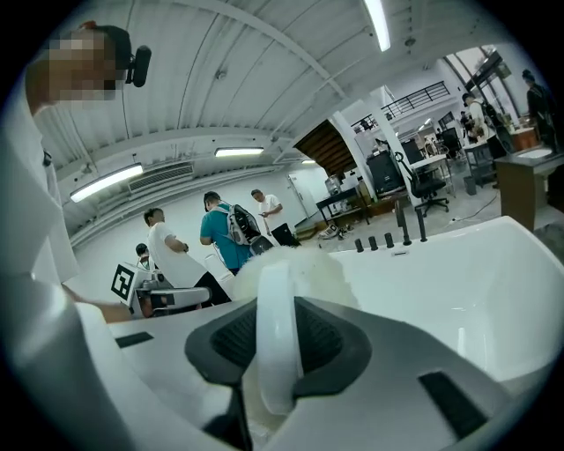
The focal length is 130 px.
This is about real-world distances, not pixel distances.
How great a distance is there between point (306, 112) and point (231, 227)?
10.080ft

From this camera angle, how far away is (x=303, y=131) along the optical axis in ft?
9.254

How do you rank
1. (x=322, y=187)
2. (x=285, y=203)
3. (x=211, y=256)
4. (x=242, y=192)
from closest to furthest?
1. (x=211, y=256)
2. (x=242, y=192)
3. (x=285, y=203)
4. (x=322, y=187)

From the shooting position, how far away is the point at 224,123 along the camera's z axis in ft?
5.926

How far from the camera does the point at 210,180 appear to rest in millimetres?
2713

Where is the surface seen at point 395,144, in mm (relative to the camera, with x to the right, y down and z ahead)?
(2178, -1667, 1830)

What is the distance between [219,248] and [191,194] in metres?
2.211

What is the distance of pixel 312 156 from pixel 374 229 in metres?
3.090

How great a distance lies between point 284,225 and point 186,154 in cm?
226.9

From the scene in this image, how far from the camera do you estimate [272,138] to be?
250.4 cm

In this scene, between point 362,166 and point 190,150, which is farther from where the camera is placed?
point 362,166

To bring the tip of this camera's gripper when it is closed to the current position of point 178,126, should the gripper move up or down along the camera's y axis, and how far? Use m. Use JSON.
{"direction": "up", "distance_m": 1.536}

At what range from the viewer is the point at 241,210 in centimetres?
144.7

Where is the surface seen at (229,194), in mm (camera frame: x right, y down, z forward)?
(-1386, -974, 3359)

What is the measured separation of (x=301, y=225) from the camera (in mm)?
4544

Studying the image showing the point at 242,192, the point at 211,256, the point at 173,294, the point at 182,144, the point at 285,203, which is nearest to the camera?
the point at 173,294

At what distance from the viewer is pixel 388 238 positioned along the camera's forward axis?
0.664m

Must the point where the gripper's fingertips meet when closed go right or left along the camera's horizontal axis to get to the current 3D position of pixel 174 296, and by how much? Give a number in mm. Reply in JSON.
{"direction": "left", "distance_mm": 166}

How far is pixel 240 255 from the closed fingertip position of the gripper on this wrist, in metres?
1.361

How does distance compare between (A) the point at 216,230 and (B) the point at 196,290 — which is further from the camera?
(A) the point at 216,230

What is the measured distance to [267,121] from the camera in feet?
7.422

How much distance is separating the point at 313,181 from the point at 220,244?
5.476 meters

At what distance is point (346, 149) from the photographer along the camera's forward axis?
144.58 inches

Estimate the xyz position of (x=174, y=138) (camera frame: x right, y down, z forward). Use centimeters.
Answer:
(-147.9, -126.9, 132.2)

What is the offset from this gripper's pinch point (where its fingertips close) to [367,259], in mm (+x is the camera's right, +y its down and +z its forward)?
(556, 129, 649)

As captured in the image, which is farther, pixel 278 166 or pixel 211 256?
pixel 278 166

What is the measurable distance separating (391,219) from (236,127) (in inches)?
132.63
